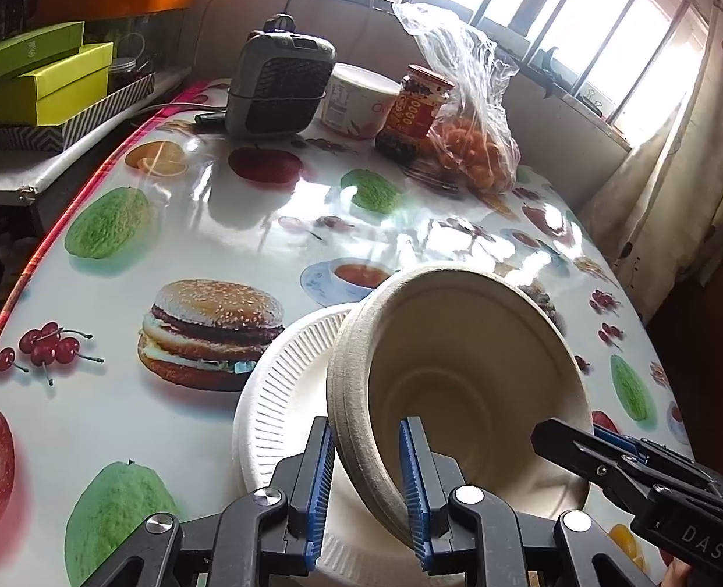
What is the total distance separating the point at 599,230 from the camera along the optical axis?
2.506 ft

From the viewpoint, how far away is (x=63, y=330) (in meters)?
0.17

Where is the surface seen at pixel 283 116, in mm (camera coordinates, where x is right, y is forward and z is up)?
(-89, 373, 208)

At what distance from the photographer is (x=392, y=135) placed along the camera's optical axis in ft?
1.47

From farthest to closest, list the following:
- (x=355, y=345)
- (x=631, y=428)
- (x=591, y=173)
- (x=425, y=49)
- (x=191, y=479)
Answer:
(x=591, y=173)
(x=425, y=49)
(x=631, y=428)
(x=191, y=479)
(x=355, y=345)

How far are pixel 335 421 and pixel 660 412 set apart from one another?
0.45 meters

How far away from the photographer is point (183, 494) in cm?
14.0

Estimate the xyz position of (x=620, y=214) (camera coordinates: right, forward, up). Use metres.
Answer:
(0.642, 0.708, 0.218)

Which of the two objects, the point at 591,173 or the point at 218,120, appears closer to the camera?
the point at 218,120

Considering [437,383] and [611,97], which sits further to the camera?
[611,97]

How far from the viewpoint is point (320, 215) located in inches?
12.70

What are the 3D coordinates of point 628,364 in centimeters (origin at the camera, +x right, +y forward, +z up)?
(34.3, 35.7, -7.9)

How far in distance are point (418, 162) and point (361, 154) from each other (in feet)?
0.32

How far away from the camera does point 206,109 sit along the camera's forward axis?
0.41 meters

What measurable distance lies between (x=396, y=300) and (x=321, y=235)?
0.18 meters

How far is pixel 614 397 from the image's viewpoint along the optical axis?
307 mm

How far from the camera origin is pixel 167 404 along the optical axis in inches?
6.65

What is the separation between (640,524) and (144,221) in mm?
352

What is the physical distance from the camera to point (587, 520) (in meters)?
0.06

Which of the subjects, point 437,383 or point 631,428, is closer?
point 437,383

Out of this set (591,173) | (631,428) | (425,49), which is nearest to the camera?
(631,428)

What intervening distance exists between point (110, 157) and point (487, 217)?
462 mm

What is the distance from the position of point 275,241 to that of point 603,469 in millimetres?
265
